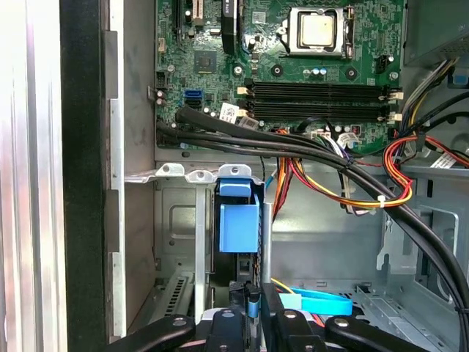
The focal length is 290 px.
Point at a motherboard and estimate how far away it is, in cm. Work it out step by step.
Pixel: (264, 65)
Edges: (155, 72), (399, 76)
Span in the image = √((399 − 155)² + (76 − 72)²) = 244 px
Physical span ≈ 24.2 cm
Distance from the camera = focal length × physical span / span in the image = 290 × 24.2 / 244 = 28.8 cm
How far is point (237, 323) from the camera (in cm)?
10.0
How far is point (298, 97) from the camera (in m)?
0.284
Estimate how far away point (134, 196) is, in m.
0.238
